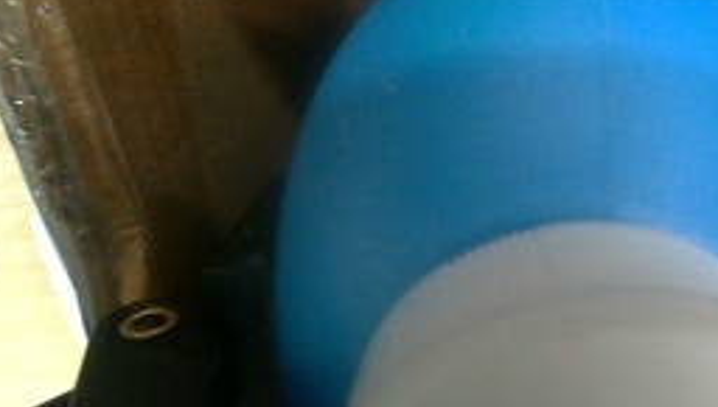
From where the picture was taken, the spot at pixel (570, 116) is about seven centimetres away.
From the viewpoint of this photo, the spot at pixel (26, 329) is thirty centimetres away.
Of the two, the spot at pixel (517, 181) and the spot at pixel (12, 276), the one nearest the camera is the spot at pixel (517, 181).
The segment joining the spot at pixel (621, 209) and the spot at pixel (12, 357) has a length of thirty-two centimetres.
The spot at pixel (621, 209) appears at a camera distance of seven centimetres.
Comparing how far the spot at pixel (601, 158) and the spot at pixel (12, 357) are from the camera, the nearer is the spot at pixel (601, 158).
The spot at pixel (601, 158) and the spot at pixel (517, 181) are one centimetre apart.
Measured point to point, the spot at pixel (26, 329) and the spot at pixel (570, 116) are thirty centimetres apart.
